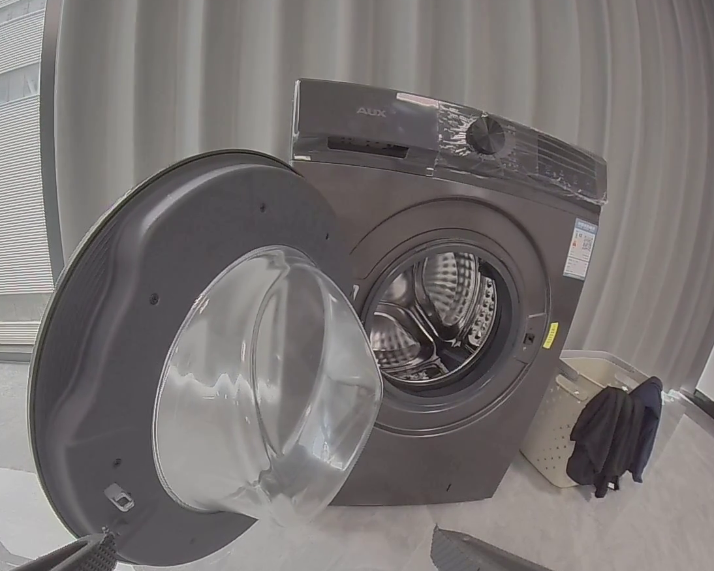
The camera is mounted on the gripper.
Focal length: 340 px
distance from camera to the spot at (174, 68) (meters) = 0.85
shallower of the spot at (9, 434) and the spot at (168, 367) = spot at (168, 367)
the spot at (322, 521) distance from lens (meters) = 0.65
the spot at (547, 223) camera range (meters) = 0.61
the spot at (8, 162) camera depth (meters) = 0.82
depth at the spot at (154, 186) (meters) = 0.21
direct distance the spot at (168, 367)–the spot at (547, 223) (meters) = 0.65
